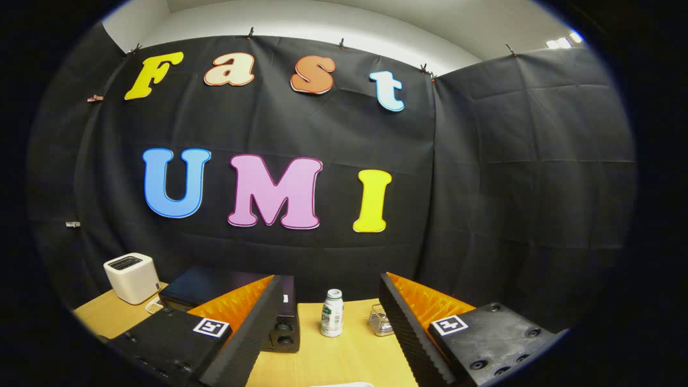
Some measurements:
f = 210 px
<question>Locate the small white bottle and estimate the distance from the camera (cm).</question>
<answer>column 332, row 313, 46 cm</answer>
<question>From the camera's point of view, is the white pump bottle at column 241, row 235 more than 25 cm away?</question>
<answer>Not in frame.</answer>
